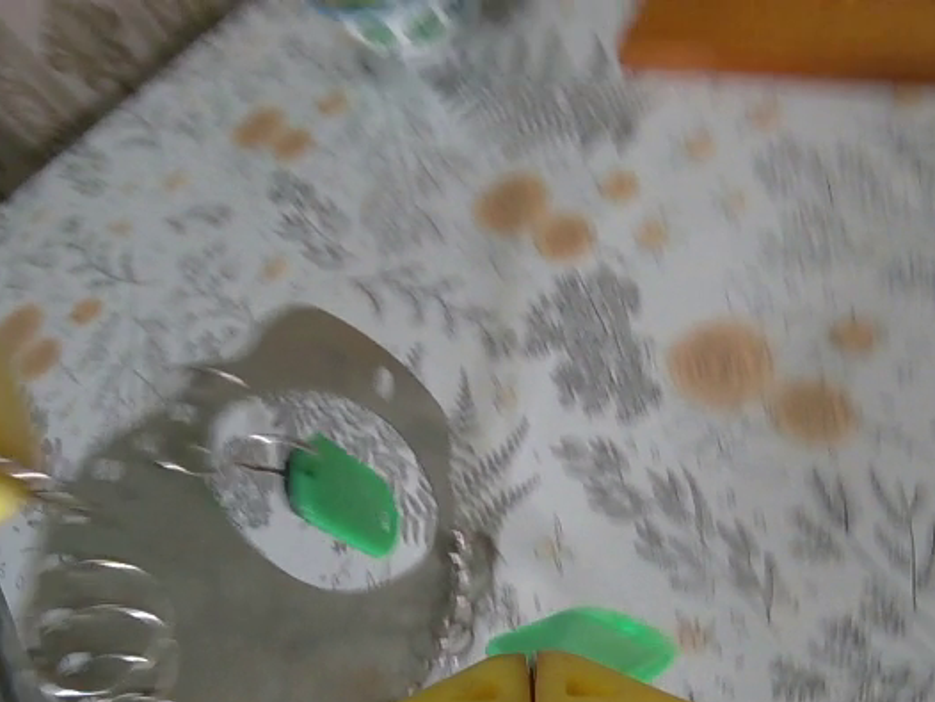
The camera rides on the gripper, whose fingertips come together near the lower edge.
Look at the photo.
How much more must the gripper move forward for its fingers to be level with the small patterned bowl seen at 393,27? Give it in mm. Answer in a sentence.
It's 391mm.
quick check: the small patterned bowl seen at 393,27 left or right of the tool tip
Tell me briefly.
Left, I think.
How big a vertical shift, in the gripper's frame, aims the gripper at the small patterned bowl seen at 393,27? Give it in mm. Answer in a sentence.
Offset is 112mm up.
